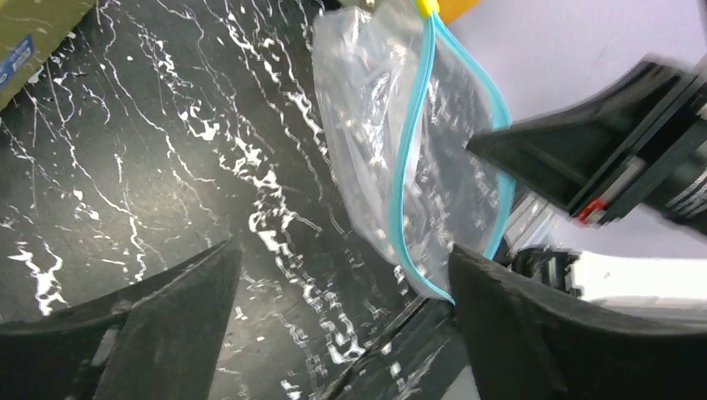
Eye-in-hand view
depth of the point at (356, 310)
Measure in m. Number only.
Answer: 0.451
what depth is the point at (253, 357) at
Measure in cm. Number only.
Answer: 36.9
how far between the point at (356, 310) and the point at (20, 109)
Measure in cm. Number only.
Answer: 38.9
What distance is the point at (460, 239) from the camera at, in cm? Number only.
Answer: 27.8
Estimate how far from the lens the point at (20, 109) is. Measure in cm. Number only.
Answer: 30.2
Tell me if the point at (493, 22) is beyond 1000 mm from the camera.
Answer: No.
